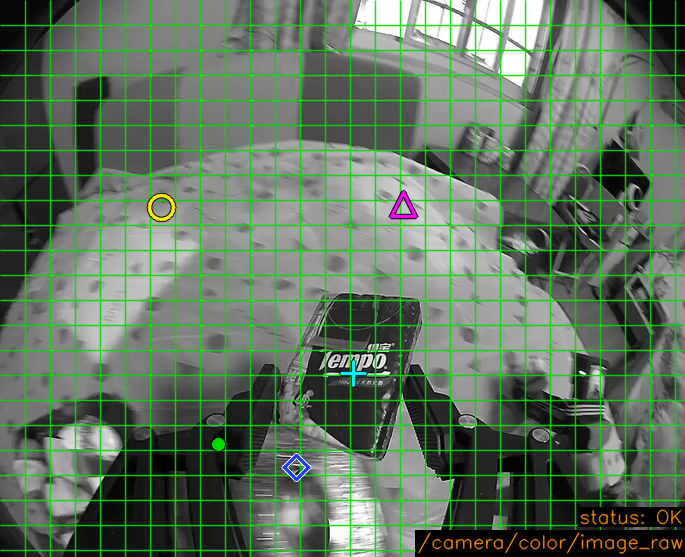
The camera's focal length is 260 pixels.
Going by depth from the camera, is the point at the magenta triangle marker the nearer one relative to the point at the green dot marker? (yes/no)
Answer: no
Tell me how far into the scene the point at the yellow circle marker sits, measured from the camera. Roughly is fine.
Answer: 463 millimetres
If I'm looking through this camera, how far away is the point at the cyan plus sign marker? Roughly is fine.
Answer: 97 millimetres
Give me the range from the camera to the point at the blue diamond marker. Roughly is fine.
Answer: 173 millimetres
